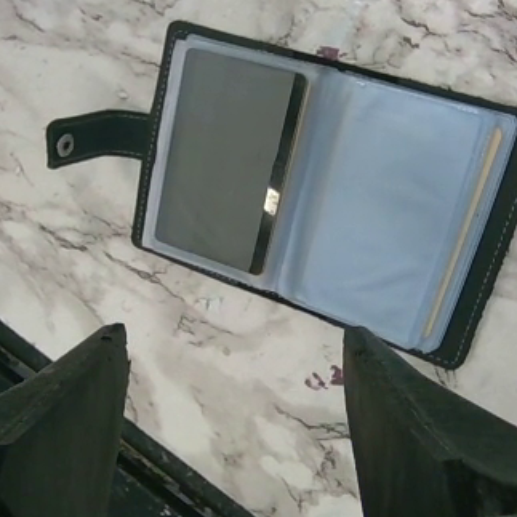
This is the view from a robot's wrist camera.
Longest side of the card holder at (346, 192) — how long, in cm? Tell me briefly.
Roughly 15.6 centimetres at its longest.
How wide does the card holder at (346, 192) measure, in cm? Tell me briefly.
Something like 10.0 centimetres.
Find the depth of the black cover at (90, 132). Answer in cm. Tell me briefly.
Depth: 26.6 centimetres.
